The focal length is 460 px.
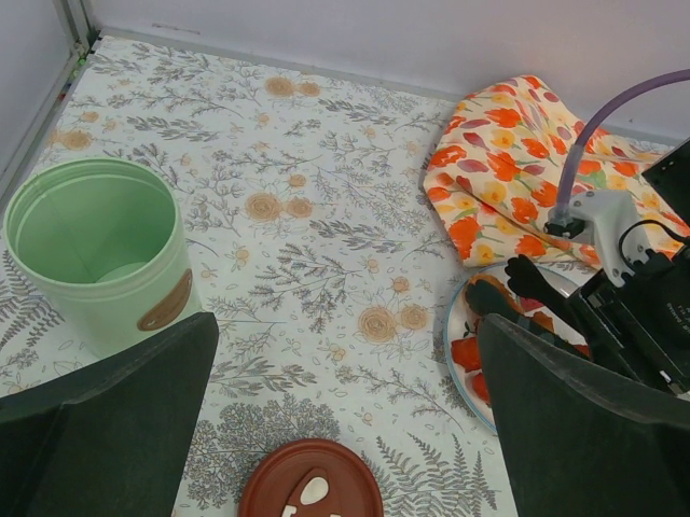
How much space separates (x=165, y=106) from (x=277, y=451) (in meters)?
0.43

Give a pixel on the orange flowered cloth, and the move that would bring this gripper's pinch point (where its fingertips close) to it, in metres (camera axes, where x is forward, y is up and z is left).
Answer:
[509, 173], offset (0.400, 0.121, -0.195)

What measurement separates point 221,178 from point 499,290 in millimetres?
328

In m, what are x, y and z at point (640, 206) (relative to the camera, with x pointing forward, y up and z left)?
(0.569, 0.066, -0.371)

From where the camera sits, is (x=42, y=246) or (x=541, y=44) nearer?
(x=42, y=246)

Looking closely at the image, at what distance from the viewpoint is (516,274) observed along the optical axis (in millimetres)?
431

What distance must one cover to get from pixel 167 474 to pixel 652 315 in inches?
12.47

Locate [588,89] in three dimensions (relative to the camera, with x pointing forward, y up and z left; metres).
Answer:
(0.684, 0.253, -0.365)

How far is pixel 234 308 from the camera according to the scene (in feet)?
1.48

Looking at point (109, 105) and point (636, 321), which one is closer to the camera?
point (636, 321)

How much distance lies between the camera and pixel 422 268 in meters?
0.51

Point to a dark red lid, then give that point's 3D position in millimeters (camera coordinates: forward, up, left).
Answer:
(309, 494), at (361, -186, 27)

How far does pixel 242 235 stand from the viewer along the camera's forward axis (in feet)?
1.63

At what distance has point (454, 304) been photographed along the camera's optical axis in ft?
1.57

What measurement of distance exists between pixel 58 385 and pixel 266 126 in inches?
20.91

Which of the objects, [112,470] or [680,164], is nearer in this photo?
[112,470]

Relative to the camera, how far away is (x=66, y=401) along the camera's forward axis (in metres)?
0.08

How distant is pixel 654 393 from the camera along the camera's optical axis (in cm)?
8.3

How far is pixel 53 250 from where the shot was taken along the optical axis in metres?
0.36
